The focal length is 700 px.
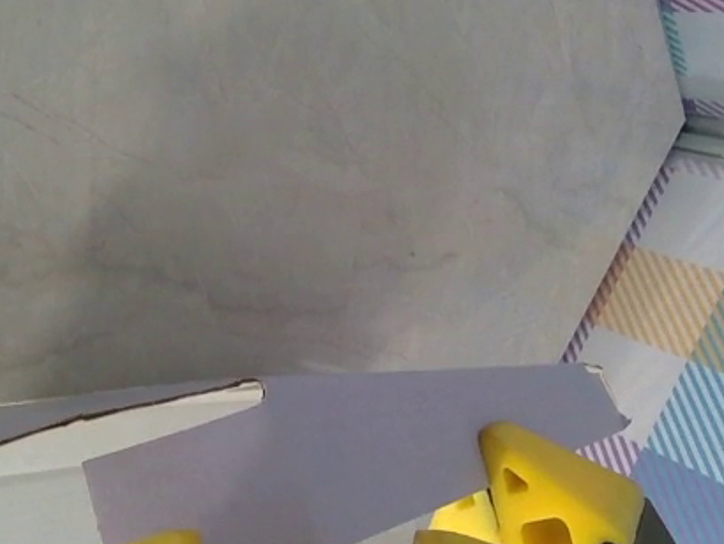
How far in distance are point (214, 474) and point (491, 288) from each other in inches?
15.63

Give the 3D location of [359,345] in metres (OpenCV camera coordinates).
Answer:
(-0.002, 0.041, 0.386)

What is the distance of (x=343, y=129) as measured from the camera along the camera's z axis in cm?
32.1

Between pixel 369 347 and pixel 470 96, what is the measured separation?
0.149 meters

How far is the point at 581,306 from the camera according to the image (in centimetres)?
61.5

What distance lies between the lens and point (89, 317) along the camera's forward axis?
0.250 m

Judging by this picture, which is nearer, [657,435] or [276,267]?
[276,267]

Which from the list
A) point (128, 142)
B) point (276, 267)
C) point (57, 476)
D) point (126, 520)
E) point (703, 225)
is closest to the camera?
point (126, 520)

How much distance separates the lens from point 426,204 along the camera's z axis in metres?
0.390

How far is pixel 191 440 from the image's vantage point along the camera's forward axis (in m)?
0.102

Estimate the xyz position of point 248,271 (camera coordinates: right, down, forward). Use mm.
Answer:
(-50, 0, 304)

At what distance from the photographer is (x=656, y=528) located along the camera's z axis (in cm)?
15.5

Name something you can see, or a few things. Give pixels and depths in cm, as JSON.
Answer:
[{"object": "grey table", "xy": [191, 110], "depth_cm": 25.6}]

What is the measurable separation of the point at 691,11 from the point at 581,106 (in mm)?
155

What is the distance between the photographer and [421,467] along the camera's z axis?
135 mm

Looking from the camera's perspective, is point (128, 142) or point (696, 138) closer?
point (128, 142)

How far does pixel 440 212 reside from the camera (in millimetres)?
403

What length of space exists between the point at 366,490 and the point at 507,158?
13.81 inches
